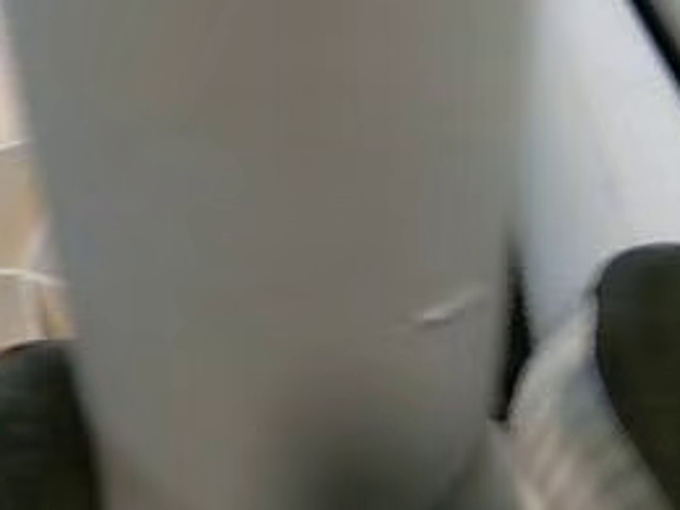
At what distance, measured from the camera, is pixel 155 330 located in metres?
0.072

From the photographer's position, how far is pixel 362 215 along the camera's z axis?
6.4cm

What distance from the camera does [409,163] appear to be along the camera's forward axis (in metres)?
0.062

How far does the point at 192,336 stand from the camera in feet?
0.235

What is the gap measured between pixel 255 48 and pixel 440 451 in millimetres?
34

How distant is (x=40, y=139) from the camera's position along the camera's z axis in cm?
6.0

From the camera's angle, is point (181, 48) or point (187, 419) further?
point (187, 419)

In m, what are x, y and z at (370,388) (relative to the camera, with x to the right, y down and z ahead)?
(0.002, 0.009, 0.072)

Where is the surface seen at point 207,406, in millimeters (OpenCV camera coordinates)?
(-9, 11, 75)

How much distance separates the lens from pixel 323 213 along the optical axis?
63 mm

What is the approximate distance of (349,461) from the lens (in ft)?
0.248

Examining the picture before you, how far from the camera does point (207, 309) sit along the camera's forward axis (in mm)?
70

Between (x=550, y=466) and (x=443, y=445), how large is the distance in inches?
1.17

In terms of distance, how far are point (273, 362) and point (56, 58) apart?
1.01 inches

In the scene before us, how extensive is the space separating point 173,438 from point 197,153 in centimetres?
2.7

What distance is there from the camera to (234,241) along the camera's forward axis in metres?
0.065

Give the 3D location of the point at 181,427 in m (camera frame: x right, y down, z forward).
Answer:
(-0.012, 0.012, 0.077)
